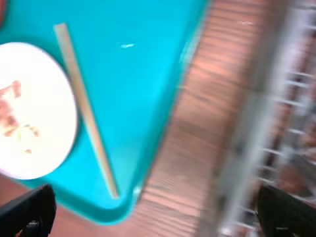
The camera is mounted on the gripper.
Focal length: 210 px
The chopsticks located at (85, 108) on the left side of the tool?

yes

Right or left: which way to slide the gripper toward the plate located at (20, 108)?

From what I can see, left.

